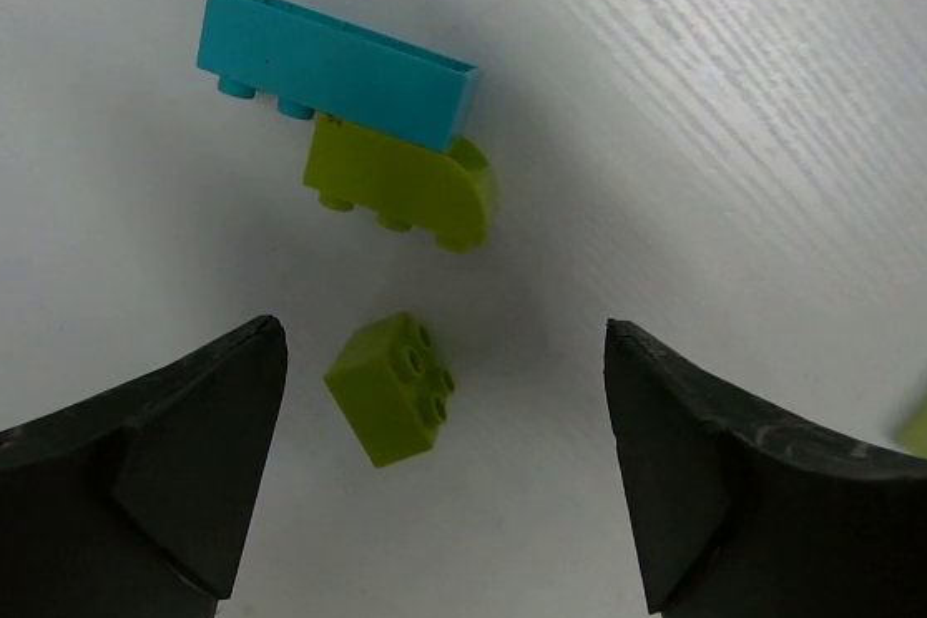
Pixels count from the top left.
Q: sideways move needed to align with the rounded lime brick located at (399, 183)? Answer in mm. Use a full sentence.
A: The left/right displacement of the rounded lime brick located at (399, 183) relative to the tool tip is 11 mm to the left.
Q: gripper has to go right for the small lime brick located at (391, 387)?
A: No.
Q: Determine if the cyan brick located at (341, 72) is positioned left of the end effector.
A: Yes.
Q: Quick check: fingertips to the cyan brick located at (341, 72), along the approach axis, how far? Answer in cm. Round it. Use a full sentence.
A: Ignoring sideways offset, the cyan brick located at (341, 72) is ahead of the fingertips along the gripper's pointing direction by 5 cm.
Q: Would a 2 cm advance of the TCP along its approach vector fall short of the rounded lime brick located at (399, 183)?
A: Yes.
